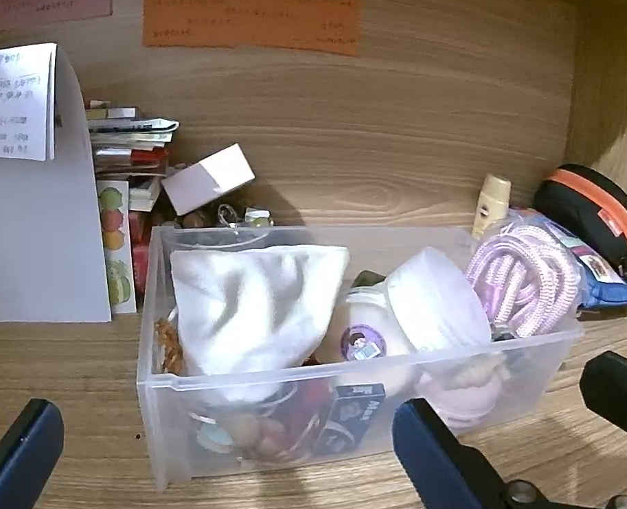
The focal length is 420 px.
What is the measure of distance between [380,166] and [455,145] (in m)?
0.099

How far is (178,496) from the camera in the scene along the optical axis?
6.91 inches

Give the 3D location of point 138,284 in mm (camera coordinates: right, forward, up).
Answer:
(-139, 315, -23)

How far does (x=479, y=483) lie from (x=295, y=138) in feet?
1.237

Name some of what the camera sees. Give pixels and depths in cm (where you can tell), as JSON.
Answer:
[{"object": "white cloth pouch", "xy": [250, 302], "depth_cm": 19.4}, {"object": "pink coiled cable", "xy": [525, 282]}, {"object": "clear plastic bin", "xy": [161, 392]}]

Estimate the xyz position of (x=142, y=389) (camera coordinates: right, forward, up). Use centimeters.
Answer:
(-6.4, 14.6, -5.2)

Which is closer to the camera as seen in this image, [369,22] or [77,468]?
[77,468]

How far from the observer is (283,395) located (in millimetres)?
170

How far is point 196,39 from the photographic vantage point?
13.62 inches

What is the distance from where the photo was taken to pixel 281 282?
20.6 centimetres

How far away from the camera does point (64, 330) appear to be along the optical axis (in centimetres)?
28.2

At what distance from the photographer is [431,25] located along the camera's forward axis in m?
0.394

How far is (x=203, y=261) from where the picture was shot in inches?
7.15

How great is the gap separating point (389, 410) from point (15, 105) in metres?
0.263

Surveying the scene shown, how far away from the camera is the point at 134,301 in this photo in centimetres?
31.3

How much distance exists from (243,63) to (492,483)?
15.15 inches

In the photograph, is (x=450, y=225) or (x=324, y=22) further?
(x=450, y=225)

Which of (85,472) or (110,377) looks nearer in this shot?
(85,472)
